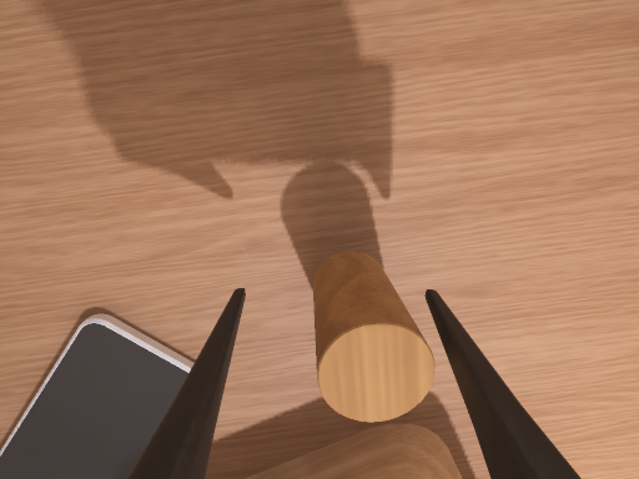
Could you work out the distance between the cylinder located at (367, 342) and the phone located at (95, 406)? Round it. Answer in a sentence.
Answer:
The distance separating the cylinder located at (367, 342) and the phone located at (95, 406) is roughly 7 in.
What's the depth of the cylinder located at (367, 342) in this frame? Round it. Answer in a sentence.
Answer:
In camera coordinates, the cylinder located at (367, 342) has a depth of 4 in.
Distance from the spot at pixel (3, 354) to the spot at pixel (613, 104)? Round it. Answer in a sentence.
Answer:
The real-world distance between the spot at pixel (613, 104) and the spot at pixel (3, 354) is approximately 14 in.
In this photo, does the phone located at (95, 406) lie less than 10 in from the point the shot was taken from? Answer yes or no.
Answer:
Yes.
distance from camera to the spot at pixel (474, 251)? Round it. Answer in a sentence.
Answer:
The estimated depth of the spot at pixel (474, 251) from the camera is 7 in.
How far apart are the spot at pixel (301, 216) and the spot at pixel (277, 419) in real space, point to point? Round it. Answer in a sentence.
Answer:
The direct distance between the spot at pixel (301, 216) and the spot at pixel (277, 419) works out to 5 in.
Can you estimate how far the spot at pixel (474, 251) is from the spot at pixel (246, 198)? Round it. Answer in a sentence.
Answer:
As the crow flies, the spot at pixel (246, 198) to the spot at pixel (474, 251) is 5 in.
